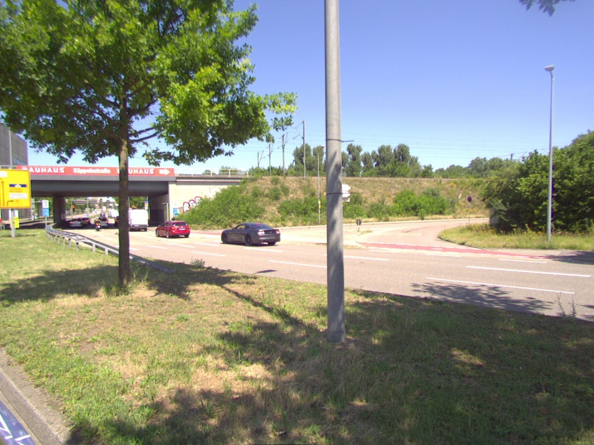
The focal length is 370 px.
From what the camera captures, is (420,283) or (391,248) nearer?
(420,283)

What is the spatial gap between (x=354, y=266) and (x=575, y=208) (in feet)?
57.0

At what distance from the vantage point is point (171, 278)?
9.00 meters

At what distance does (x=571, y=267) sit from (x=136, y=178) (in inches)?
1855

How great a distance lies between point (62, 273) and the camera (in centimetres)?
1014

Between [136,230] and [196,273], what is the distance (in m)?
36.8

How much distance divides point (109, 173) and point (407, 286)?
47258mm

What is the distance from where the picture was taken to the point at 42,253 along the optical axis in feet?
55.1

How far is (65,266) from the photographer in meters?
11.9

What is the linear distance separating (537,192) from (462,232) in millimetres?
7332

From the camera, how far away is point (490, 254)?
17.3 m

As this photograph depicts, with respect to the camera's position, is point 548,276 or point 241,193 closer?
point 548,276

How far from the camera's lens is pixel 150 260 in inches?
515

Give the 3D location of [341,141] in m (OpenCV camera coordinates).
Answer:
(0.49, -0.86, 4.07)

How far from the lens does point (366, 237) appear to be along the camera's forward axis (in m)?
29.6

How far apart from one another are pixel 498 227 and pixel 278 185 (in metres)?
29.9

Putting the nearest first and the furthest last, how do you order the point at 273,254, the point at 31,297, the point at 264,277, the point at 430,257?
the point at 31,297, the point at 264,277, the point at 430,257, the point at 273,254

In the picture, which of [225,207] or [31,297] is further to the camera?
[225,207]

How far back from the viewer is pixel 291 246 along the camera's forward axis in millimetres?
22615

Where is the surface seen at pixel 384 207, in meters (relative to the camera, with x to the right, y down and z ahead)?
(11.73, -2.03, 50.46)

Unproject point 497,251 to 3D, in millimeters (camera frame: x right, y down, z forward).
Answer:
(10236, 1436, 19279)

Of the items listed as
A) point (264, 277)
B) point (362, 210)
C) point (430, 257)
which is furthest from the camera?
point (362, 210)

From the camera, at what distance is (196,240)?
95.9 ft
